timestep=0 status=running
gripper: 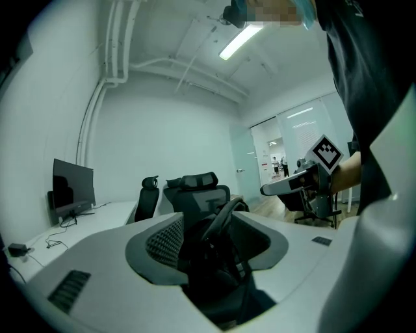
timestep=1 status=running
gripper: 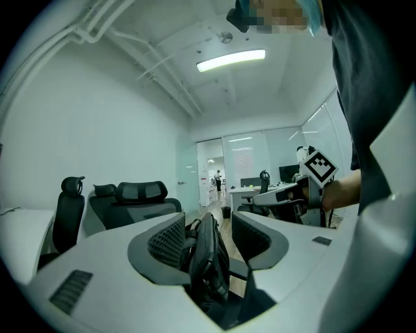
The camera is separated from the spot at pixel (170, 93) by 2.2 m.
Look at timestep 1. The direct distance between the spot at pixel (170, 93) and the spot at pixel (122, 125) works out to 1.6 m.
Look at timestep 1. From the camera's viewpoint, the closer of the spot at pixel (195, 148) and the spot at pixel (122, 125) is the spot at pixel (122, 125).
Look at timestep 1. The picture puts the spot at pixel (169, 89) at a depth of 2.2 m.
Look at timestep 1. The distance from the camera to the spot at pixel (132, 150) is 1.5 m.
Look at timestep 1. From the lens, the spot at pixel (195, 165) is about 3.3 m away.
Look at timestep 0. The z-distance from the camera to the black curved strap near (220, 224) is 0.3 m.
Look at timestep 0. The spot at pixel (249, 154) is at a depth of 3.0 m.
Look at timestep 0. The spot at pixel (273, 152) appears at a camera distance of 3.1 m.
